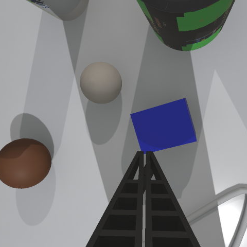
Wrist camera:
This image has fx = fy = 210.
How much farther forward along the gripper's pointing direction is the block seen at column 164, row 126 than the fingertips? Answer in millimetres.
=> 75
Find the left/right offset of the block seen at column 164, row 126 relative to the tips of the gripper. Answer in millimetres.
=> right: 16
